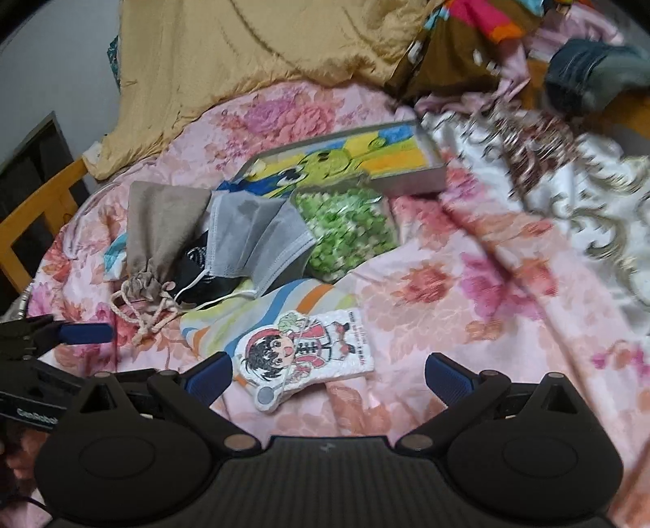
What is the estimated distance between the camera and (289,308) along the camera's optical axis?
23.4 centimetres

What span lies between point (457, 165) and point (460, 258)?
0.658 ft

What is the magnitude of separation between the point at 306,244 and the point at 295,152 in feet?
1.357

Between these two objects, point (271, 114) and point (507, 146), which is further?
point (271, 114)

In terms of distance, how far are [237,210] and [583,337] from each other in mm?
299

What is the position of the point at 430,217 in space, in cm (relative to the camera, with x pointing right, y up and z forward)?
(11.8, 7.5, 33.2)

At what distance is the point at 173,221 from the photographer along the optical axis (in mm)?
293

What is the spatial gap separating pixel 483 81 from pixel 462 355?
0.479m

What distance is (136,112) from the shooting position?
79.1 centimetres

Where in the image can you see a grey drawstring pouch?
[162,228]

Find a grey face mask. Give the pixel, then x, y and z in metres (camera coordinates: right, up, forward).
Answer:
(255, 240), at (-0.065, 0.037, 0.262)

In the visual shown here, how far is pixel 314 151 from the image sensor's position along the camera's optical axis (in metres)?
0.564

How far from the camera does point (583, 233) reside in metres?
0.211

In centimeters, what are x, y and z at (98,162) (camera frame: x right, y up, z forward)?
(-65.1, 33.7, 61.6)

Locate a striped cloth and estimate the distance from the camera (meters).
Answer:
(252, 312), 0.241 meters

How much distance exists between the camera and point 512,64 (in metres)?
0.367

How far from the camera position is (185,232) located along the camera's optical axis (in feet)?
0.961

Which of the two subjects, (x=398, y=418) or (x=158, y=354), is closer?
(x=398, y=418)

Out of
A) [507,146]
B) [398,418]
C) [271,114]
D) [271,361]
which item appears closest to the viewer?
[398,418]

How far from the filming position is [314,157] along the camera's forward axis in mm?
548
